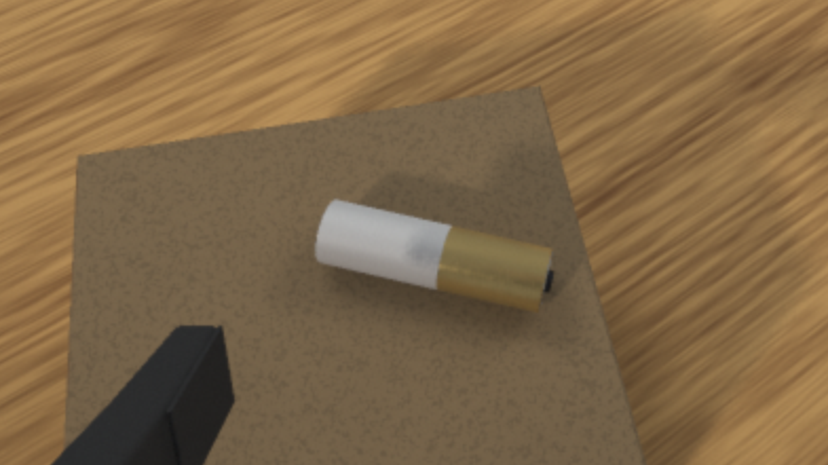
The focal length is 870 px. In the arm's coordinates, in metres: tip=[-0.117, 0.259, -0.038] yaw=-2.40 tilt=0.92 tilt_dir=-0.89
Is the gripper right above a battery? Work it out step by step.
Battery: at (434, 254)
Spot straight below the gripper: (522, 442)
Offset right in the image ≈ -0.019 m
Offset up in the image ≈ 0.035 m
Image right, in the arm's axes = (cos(yaw), sin(yaw)) = (cos(-2.40), sin(-2.40)) = (-0.737, -0.675)
Image up, in the arm's axes = (-sin(yaw), cos(yaw)) = (0.675, -0.737)
Move = offset right × image right + offset up × image up = -0.019 × (-0.737, -0.675) + 0.035 × (0.675, -0.737) = (0.038, -0.013) m
Goal = tip + move = (-0.117, 0.259) + (0.038, -0.013) = (-0.079, 0.246) m
Length of the move = √(0.038² + (-0.013)²) = 0.040 m
Lined up (within 0.02 m)? 0.040 ≥ 0.02, so no
